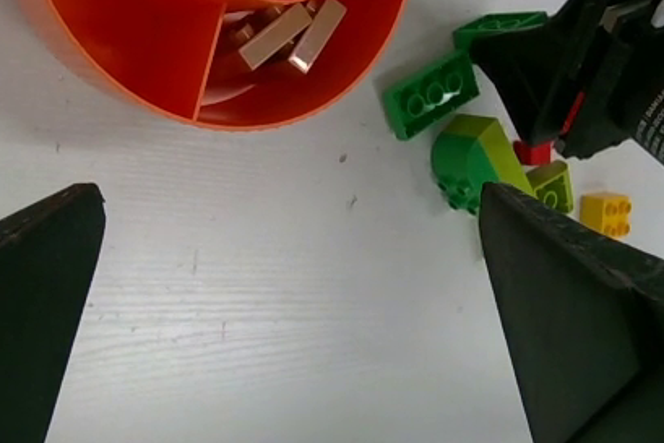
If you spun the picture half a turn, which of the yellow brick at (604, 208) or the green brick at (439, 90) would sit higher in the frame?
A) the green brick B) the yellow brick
B)
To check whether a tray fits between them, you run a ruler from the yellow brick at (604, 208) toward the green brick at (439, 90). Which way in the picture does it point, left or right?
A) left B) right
A)
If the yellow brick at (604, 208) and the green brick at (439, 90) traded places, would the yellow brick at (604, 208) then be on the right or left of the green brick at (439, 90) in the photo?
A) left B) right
A)
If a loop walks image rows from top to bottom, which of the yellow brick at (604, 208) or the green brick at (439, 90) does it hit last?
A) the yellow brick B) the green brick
A)
